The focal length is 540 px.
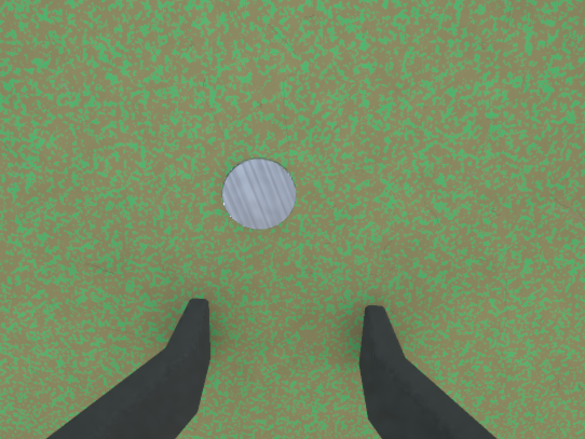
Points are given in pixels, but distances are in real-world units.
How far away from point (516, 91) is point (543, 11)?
18mm

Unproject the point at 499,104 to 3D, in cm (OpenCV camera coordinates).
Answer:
(4.9, -2.8, 13.1)

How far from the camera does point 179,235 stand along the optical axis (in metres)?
0.141

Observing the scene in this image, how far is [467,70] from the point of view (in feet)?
0.421

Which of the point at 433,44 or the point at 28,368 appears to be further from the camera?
the point at 28,368

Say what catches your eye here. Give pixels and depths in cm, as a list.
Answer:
- coin (259,193): 13.6 cm

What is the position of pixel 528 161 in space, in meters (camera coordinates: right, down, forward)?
(0.058, -0.014, 0.136)

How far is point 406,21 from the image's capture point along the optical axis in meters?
0.124

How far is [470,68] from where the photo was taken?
0.128 metres

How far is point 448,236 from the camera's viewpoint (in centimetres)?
14.3

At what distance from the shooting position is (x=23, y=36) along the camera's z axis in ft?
0.403

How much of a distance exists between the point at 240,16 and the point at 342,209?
5.3cm

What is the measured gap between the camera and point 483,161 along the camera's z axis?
0.136 m

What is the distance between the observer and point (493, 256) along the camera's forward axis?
0.146m

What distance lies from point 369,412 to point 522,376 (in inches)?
2.16
